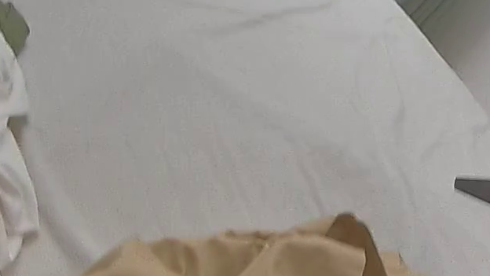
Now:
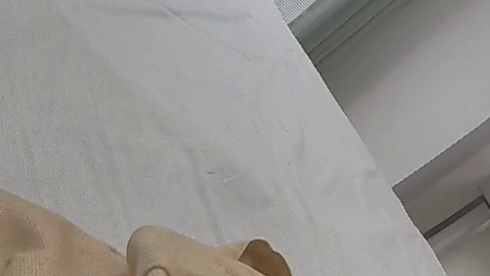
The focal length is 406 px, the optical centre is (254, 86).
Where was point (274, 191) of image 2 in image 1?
[371, 162]
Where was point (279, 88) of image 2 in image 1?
[378, 62]
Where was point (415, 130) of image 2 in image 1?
out of view
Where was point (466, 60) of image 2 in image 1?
out of view
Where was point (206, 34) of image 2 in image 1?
[301, 28]
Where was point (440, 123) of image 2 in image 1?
out of view
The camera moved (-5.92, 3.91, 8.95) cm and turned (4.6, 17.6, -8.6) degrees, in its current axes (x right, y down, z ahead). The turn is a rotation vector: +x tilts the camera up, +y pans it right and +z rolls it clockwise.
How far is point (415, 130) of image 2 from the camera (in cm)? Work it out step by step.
Same point in image 1: out of view, so can't triangulate
Depth by eye: about 195.4 cm
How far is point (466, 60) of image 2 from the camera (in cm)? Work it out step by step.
Same point in image 1: out of view, so can't triangulate
Depth by eye: about 188.6 cm
